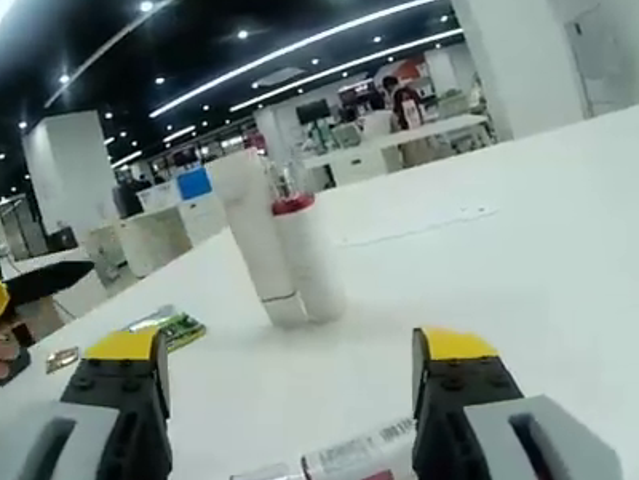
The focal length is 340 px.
Looking at this photo, what's the depth of the spot at pixel (117,260)?
3.82 meters
What distance separates the tall white tube at pixel (254,239) from the camera?
0.33 meters
How far from the camera would you say the spot at pixel (396,216) is?
0.60 meters
what is distance of the spot at pixel (448,148) to the camera
3.66 meters
Can you tell how far the spot at pixel (537,64) is from the camera?
1.93 meters
